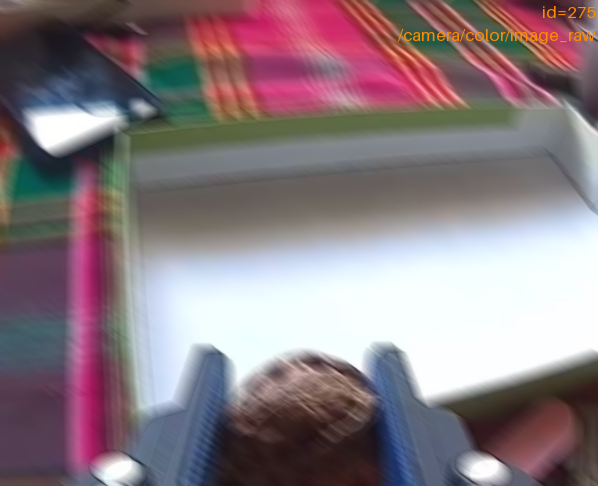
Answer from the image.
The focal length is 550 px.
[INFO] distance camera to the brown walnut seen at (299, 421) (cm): 10.3
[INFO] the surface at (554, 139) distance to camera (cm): 29.7
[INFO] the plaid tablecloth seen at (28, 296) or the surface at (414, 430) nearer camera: surface at (414, 430)
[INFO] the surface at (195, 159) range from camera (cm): 24.9
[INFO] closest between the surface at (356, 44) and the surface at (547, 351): surface at (547, 351)
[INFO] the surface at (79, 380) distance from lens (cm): 18.8
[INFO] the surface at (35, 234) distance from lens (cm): 23.3
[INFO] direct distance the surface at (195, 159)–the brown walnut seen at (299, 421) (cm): 17.0
